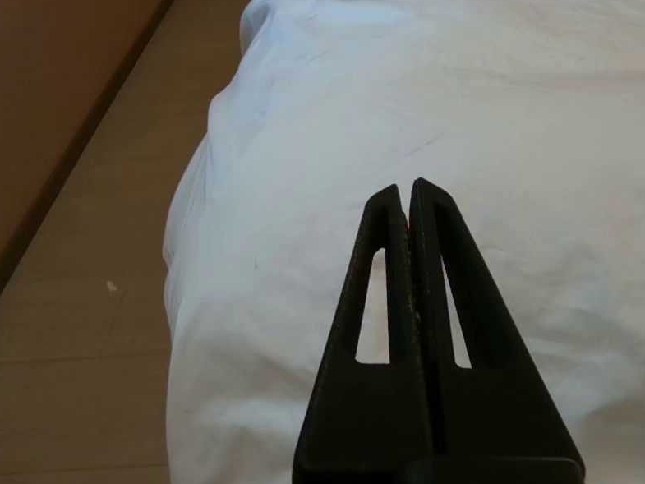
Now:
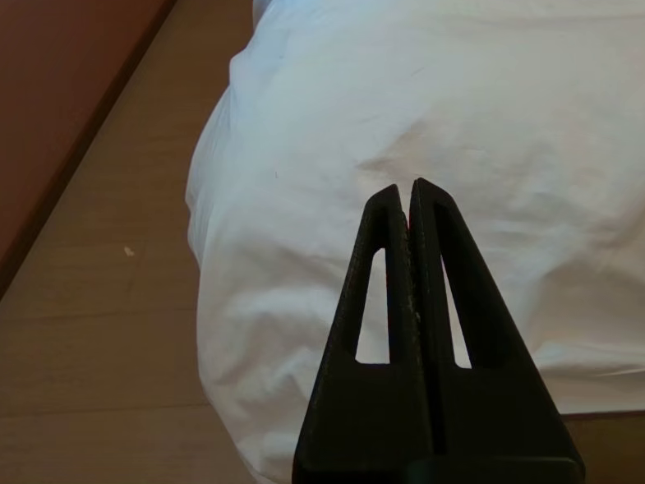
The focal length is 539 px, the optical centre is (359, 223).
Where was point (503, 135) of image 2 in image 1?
[534, 233]
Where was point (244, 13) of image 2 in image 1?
[237, 23]
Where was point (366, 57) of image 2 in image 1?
[363, 120]
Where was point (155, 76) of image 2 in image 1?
[144, 91]
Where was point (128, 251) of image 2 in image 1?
[111, 285]
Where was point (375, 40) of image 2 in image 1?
[375, 99]
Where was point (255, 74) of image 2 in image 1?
[234, 130]
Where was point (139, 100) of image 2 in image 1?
[126, 117]
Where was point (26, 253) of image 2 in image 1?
[3, 287]
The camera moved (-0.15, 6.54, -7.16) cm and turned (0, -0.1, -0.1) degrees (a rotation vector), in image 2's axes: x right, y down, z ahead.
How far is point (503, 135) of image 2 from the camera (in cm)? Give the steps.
In image 1: (534, 233)
Lens distortion: small
With the camera's turn undone = (534, 233) rotated by (0, 0.1, 0.1) degrees = (535, 233)
Disparity in y = 233 − 135 = 98 px
Pixels from centre = 233 − 223 = 10 px
Depth = (focal length × move down − pixels from centre × move ahead) / disparity = (539 × 6.54 − 10 × (-7.16)) / 98 = (3525.06 − (-71.6)) / 98 = 3596.66 / 98 = 36.7 cm
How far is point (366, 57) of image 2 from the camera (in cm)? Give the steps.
In image 1: (363, 120)
Lens distortion: small
With the camera's turn undone = (363, 120) rotated by (0, 0.1, 0.1) degrees = (364, 120)
Disparity in y = 120 − 57 = 63 px
Pixels from centre = 120 − 223 = -103 px
Depth = (focal length × move down − pixels from centre × move ahead) / disparity = (539 × 6.54 − (-103) × (-7.16)) / 63 = (3525.06 − 737.48) / 63 = 2787.58 / 63 = 44.2 cm
